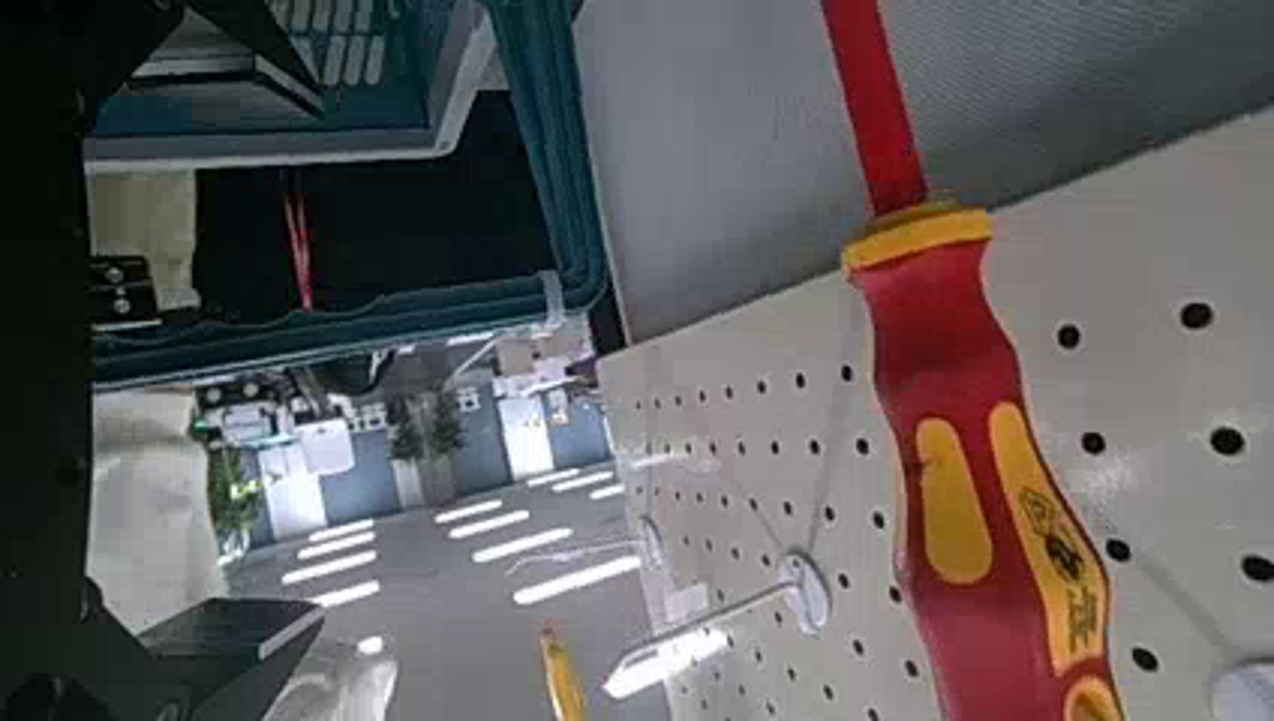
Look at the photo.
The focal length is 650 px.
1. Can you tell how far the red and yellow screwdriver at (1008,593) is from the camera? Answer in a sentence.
The distance between the lens and the red and yellow screwdriver at (1008,593) is 9.7 cm.
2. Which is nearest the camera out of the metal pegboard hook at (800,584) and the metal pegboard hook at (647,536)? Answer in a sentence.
Between the metal pegboard hook at (800,584) and the metal pegboard hook at (647,536), the one more in the foreground is the metal pegboard hook at (800,584).
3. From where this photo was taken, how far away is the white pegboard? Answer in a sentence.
From the look of it, the white pegboard is 15.5 cm from the camera.
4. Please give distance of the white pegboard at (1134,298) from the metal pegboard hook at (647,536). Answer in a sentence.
distance from the white pegboard at (1134,298) to the metal pegboard hook at (647,536) is roughly 35.0 cm
